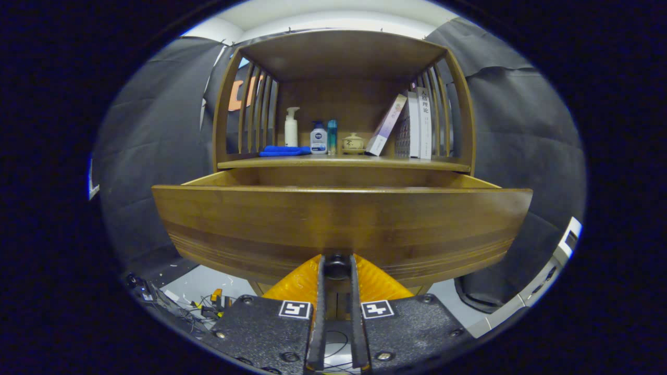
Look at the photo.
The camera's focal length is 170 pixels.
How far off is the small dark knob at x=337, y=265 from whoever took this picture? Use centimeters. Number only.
12.3
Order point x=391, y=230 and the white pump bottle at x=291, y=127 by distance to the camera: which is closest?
point x=391, y=230
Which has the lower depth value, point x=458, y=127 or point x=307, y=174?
point x=307, y=174
